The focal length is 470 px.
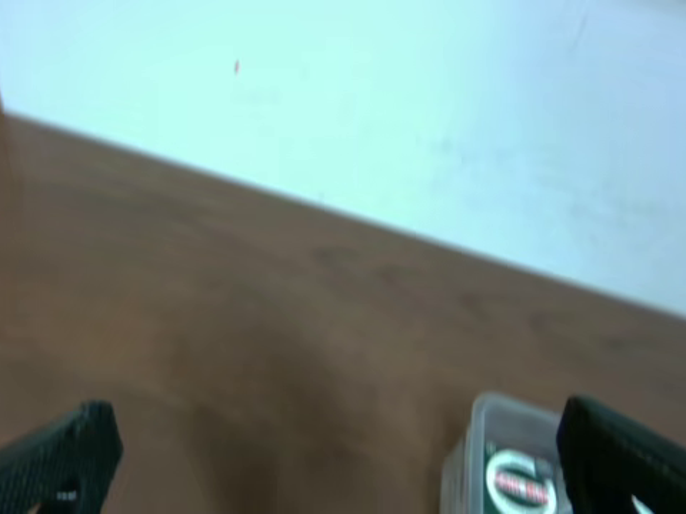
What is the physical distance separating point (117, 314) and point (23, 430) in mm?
135

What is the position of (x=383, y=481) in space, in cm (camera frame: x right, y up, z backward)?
(3.6, -19.9, -40.9)

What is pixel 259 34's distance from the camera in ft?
1.777

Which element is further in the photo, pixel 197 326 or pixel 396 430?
pixel 197 326

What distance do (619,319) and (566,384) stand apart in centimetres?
17.5

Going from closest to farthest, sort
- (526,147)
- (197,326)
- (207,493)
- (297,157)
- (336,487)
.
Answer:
(207,493) → (336,487) → (197,326) → (526,147) → (297,157)

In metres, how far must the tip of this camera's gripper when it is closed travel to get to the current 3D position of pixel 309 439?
0.353

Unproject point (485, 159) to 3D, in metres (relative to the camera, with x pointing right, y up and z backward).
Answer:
(0.177, 0.122, -0.585)

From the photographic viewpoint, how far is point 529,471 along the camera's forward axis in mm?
374

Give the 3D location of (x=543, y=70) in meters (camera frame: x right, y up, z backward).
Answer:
(0.217, 0.202, -0.507)

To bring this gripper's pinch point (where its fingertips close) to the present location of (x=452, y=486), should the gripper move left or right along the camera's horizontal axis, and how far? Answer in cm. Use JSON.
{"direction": "right", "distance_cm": 9.6}

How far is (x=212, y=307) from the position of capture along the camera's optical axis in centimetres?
50.5

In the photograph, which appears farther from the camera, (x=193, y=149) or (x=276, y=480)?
(x=193, y=149)

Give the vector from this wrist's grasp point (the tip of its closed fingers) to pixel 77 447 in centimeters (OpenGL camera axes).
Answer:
(-4.3, 0.1, 1.6)

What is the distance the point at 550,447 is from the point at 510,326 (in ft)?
1.757

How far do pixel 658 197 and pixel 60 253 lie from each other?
71.0 cm

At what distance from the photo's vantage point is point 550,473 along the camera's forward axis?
0.280 ft

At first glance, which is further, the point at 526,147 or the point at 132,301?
the point at 526,147

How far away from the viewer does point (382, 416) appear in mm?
456

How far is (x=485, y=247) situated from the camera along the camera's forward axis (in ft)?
2.205

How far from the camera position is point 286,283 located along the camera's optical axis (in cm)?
55.6

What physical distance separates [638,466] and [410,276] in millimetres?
548

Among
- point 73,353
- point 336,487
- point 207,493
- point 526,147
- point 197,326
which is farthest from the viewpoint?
point 526,147

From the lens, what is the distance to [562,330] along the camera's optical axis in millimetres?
604

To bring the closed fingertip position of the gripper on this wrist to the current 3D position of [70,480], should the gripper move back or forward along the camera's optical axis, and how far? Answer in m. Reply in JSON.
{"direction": "back", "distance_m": 0.017}

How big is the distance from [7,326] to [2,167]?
27.3 centimetres

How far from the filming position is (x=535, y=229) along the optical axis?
2.091ft
